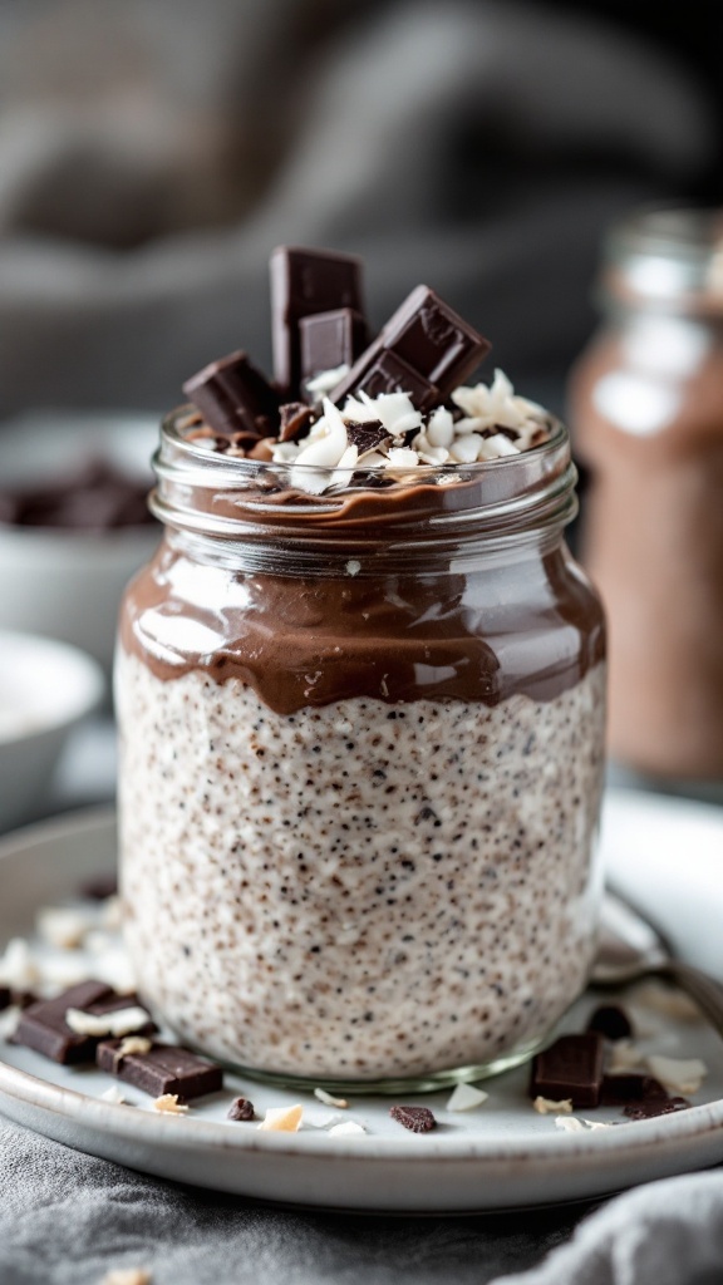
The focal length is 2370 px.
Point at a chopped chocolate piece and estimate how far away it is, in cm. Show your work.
Location: (417, 354)
Edge pixels: (330, 398), (470, 326)
Size in the image = √((470 − 330)² + (398 − 326)²) = 157 px
True size ≈ 2.3 cm
Depth = focal length × true size / size in the image = 2370 × 2.3 / 157 = 34.7 cm
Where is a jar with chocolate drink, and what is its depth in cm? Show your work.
Location: (360, 713)
Edge pixels: (348, 264), (360, 1086)
Size in the image = √((360 − 348)² + (1086 − 264)²) = 822 px
True size ≈ 11.7 cm
Depth = focal length × true size / size in the image = 2370 × 11.7 / 822 = 33.7 cm
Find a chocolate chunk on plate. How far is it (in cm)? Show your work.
Location: (55, 1027)
Edge pixels: (13, 1042), (137, 997)
Size in the image = √((137 − 13)² + (1042 − 997)²) = 132 px
True size ≈ 2.0 cm
Depth = focal length × true size / size in the image = 2370 × 2.0 / 132 = 35.9 cm
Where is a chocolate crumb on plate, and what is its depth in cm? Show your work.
Location: (161, 1069)
Edge pixels: (96, 1057), (222, 1082)
Size in the image = √((222 − 96)² + (1082 − 1057)²) = 128 px
True size ≈ 1.9 cm
Depth = focal length × true size / size in the image = 2370 × 1.9 / 128 = 35.2 cm
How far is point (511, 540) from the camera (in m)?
0.337
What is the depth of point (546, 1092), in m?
0.345
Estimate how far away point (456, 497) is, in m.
0.327
